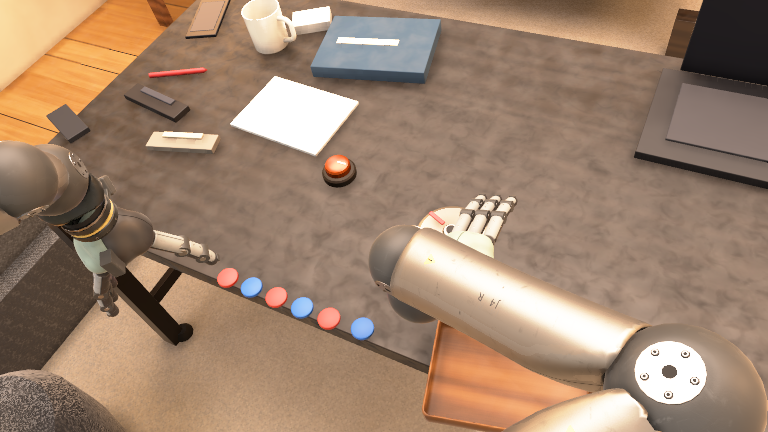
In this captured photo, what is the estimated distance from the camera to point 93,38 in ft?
9.434

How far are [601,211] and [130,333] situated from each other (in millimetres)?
1472

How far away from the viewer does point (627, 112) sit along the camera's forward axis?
109.7 centimetres

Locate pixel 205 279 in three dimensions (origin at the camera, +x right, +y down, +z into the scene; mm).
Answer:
(-311, 111, 1027)

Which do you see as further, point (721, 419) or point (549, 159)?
point (549, 159)

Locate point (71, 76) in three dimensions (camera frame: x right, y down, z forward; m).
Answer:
(-1.437, -0.642, 2.710)

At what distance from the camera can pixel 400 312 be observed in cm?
65.1

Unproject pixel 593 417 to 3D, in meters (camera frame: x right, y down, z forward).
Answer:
(0.136, 0.131, 0.384)

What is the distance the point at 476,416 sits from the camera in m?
0.800

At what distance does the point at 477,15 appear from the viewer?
8.332 feet

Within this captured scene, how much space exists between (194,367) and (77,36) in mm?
2020

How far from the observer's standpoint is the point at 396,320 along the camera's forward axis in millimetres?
906

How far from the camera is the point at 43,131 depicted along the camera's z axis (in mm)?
2498

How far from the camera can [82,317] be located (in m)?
1.878

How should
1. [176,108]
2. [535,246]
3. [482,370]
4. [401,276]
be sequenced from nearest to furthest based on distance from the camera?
[401,276] < [482,370] < [535,246] < [176,108]

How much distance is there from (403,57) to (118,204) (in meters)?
0.642

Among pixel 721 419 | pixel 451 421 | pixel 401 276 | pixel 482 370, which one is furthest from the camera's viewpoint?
pixel 482 370

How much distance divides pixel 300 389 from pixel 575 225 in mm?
985

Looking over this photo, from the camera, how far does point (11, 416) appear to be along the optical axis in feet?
4.329

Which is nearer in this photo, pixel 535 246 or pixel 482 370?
pixel 482 370

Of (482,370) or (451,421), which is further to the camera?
(482,370)

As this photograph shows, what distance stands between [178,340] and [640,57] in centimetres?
145.5

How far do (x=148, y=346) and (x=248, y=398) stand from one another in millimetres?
383
